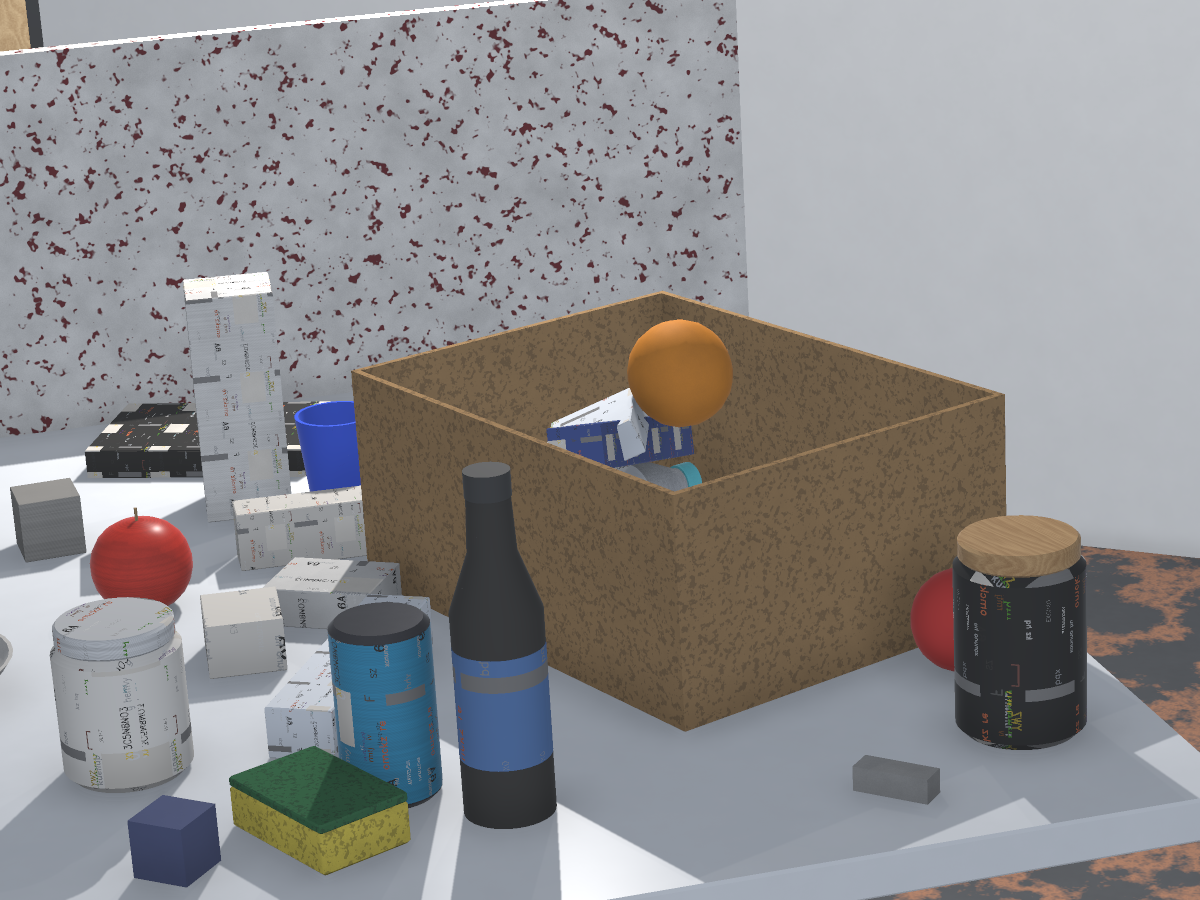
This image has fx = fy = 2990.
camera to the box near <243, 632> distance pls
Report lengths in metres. approx. 2.15m
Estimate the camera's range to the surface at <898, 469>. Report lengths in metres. approx. 2.09m
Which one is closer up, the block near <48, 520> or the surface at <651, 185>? the block near <48, 520>
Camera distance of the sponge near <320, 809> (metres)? approx. 1.86m
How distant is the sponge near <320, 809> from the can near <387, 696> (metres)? approx. 0.09m
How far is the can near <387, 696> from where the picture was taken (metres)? approx. 1.90m
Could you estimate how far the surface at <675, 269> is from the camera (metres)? approx. 2.84m
